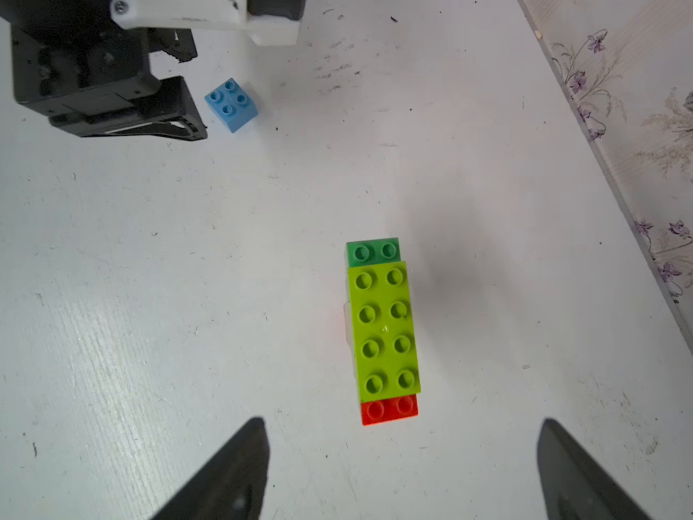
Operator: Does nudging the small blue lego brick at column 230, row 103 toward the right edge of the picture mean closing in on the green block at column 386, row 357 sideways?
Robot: yes
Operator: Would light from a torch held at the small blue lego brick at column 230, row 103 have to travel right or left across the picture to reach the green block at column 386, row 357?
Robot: right
